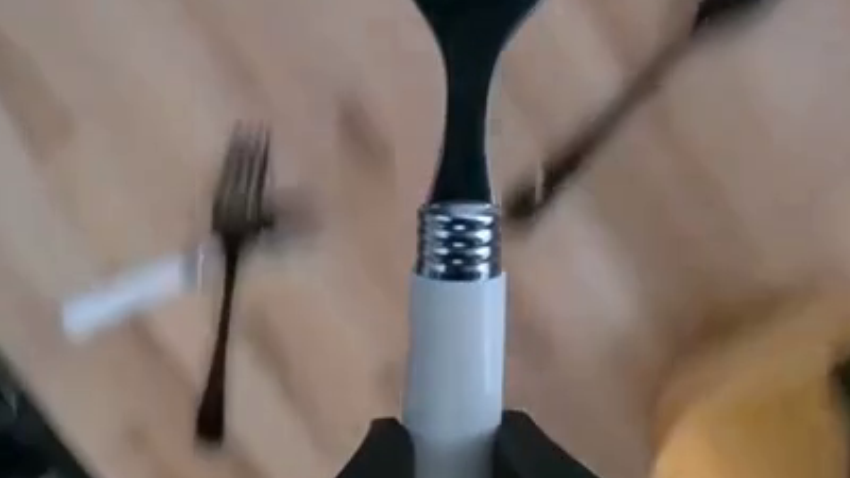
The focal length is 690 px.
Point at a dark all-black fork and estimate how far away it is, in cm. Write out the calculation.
Pixel: (241, 194)
Endpoints: (219, 443), (246, 128)
Apparent span = √((246 − 219)² + (443 − 128)²) = 316 px
True span ≈ 17.3 cm
Depth = focal length × true span ÷ apparent span = 690 × 17.3 ÷ 316 = 37.8 cm
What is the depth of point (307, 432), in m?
0.38
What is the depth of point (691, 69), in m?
0.29
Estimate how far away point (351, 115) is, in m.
0.32
